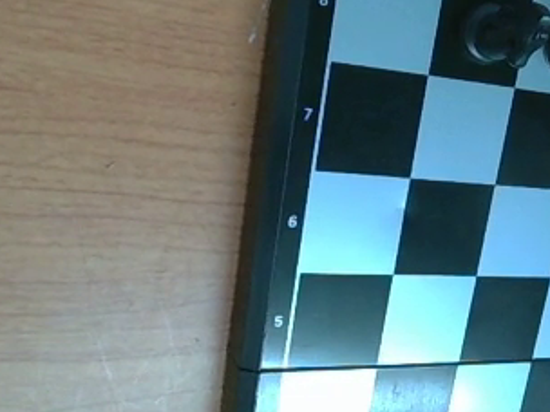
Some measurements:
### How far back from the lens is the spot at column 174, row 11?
Looking through the camera, the spot at column 174, row 11 is about 7.9 in away.

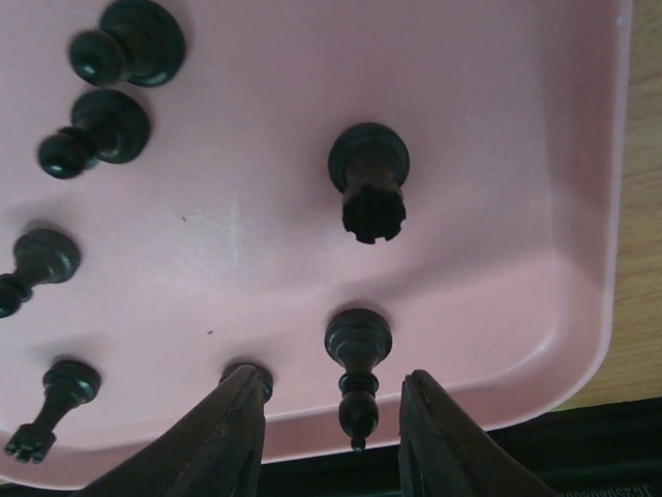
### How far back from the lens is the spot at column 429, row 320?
Looking through the camera, the spot at column 429, row 320 is about 4.6 in away.

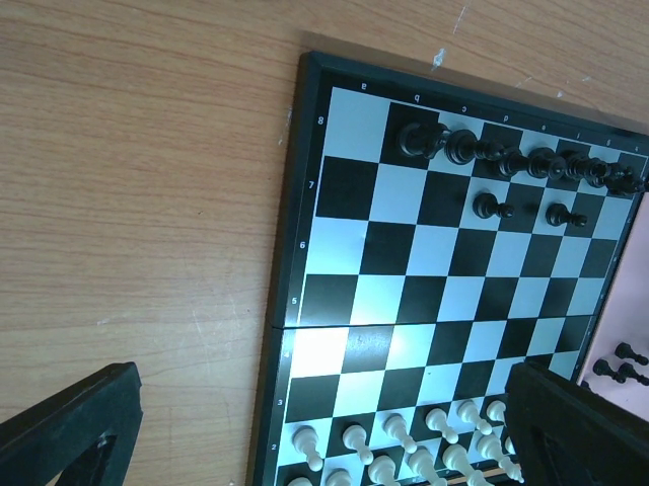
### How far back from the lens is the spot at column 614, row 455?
Looking through the camera, the spot at column 614, row 455 is about 2.4 in away.

